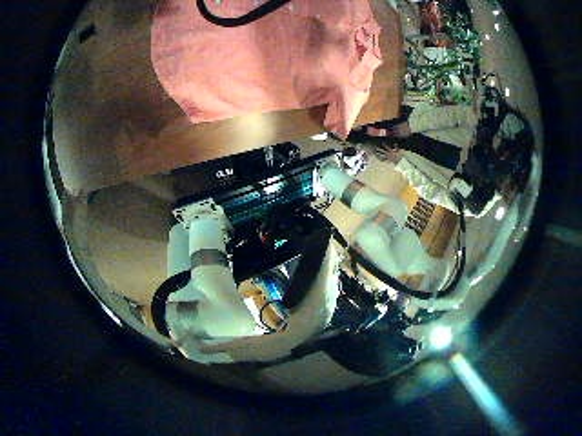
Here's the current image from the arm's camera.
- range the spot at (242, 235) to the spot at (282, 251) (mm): 155
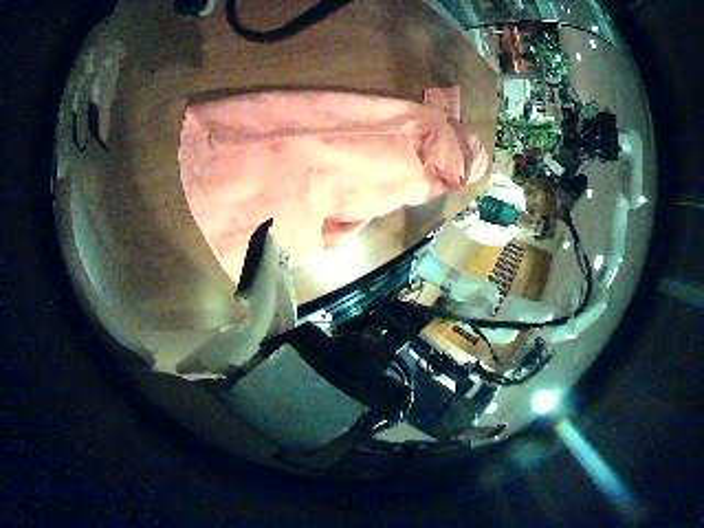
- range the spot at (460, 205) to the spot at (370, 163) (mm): 498
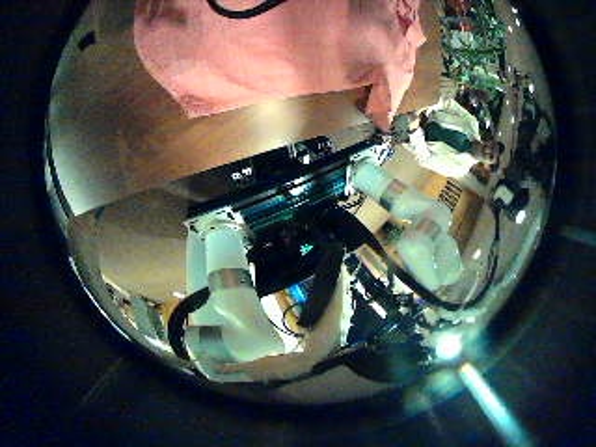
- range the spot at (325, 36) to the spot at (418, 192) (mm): 412
